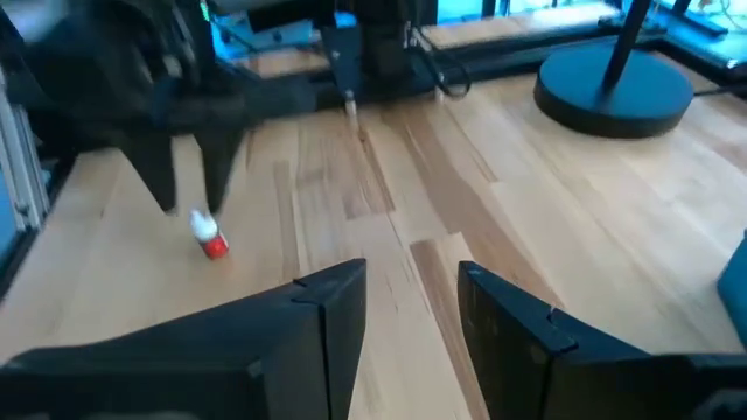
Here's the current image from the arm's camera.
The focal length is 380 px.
[request] How far should you strafe to line up with the white cap?
[reply] Left 14 cm.
[request] Camera distance of the white cap?
[reply] 28 cm.
